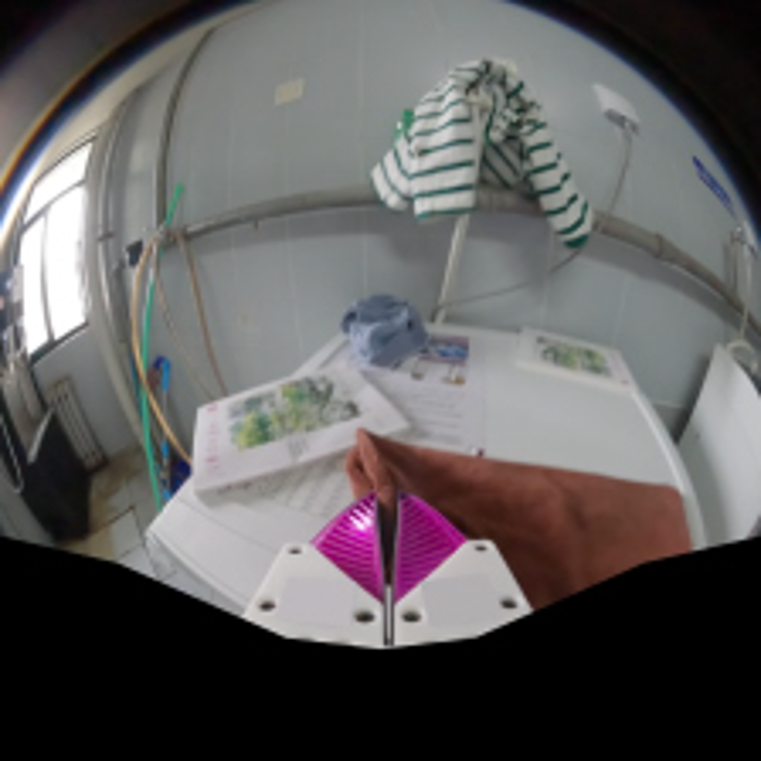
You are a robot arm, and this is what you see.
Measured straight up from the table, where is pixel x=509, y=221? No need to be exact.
0.23 m
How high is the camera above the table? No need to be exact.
0.22 m
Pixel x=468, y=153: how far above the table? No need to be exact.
0.32 m
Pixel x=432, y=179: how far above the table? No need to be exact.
0.28 m
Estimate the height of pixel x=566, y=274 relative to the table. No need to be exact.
0.14 m
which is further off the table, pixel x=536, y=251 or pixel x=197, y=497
pixel x=536, y=251
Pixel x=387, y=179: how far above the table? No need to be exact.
0.29 m
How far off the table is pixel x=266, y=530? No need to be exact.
0.00 m
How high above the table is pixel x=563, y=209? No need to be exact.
0.27 m
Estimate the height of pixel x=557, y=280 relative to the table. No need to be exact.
0.13 m
